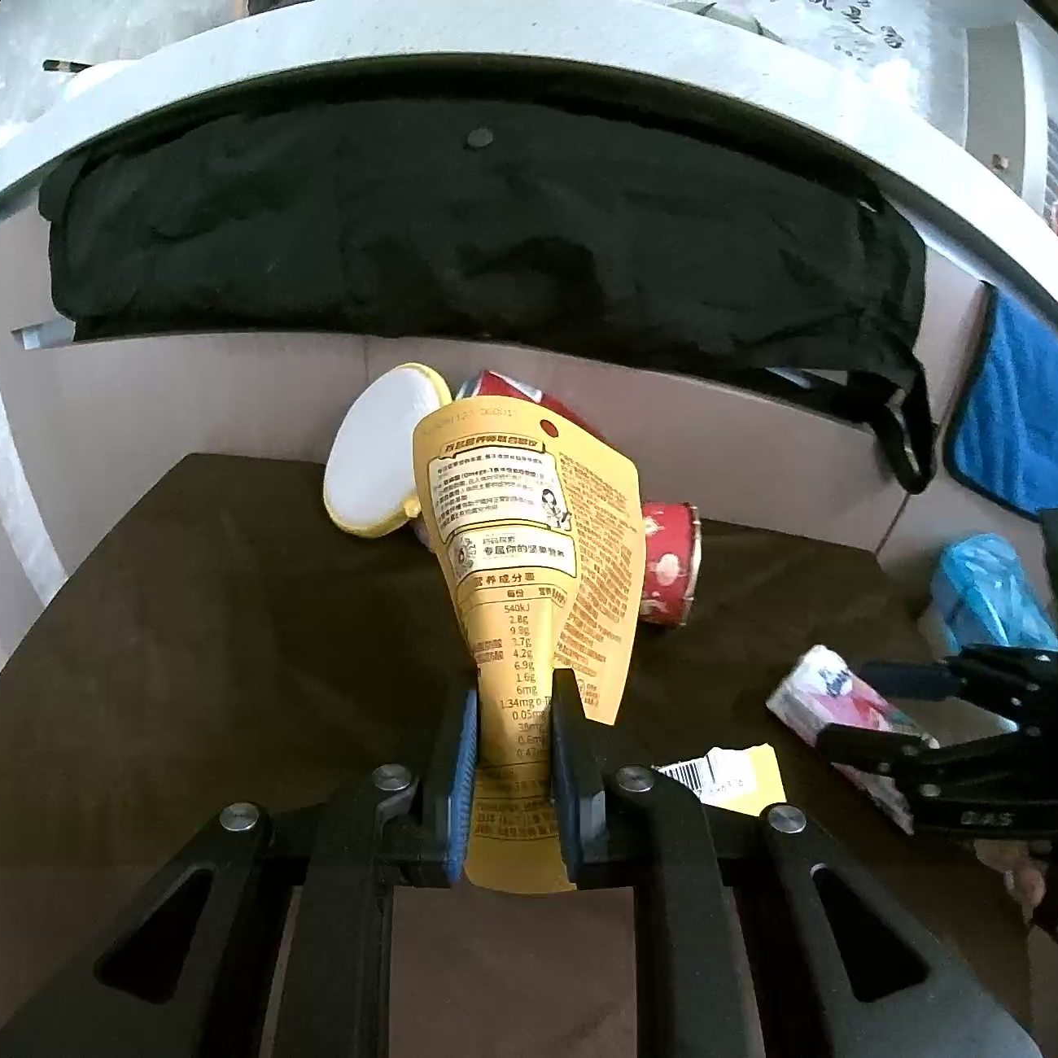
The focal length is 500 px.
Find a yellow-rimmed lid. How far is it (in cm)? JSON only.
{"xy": [373, 464], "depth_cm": 27.9}
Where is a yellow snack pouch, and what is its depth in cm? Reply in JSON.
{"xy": [532, 554], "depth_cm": 11.9}
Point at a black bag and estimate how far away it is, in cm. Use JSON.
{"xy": [475, 219], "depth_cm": 23.2}
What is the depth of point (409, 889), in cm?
14.4
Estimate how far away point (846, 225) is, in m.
0.209
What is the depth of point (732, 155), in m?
0.202
